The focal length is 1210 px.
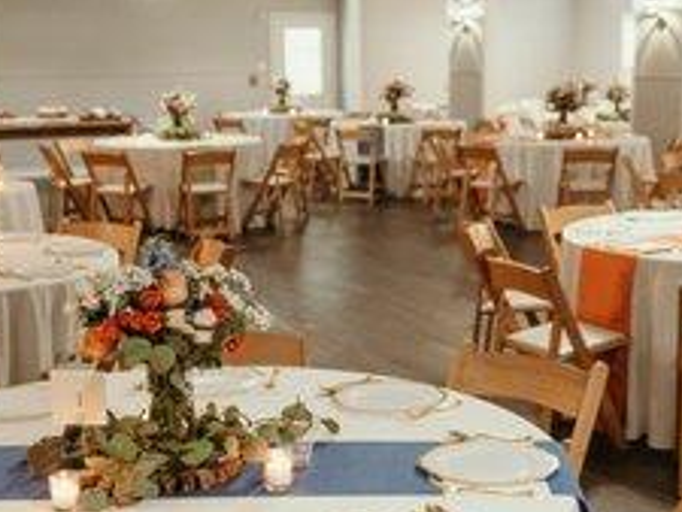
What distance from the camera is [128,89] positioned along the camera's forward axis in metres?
16.7

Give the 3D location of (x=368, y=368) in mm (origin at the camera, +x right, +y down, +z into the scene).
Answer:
(136, 559, 5969)

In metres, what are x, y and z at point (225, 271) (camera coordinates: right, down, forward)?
(-0.23, 0.03, 2.38)

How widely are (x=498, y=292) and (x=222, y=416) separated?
2575mm

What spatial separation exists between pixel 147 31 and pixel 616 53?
732 cm

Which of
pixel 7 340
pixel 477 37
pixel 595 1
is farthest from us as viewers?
pixel 595 1

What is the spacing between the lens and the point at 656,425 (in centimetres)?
467

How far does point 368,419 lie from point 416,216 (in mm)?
8945

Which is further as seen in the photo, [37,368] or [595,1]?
[595,1]

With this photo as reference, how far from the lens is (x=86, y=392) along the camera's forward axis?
7.36ft

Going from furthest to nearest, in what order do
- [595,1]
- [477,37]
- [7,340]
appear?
[595,1], [477,37], [7,340]

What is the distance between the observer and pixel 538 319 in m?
5.42

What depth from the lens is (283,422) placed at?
239 centimetres

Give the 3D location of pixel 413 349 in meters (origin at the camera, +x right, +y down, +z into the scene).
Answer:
(0.38, 0.50, 6.35)

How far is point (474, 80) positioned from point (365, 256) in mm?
6181

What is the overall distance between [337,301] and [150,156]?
2.93 metres

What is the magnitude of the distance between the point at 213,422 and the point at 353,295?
550 centimetres

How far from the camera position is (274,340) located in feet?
11.1

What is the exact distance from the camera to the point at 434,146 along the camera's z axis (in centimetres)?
1192

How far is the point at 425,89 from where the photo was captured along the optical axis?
1937cm

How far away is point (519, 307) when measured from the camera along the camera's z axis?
5373mm
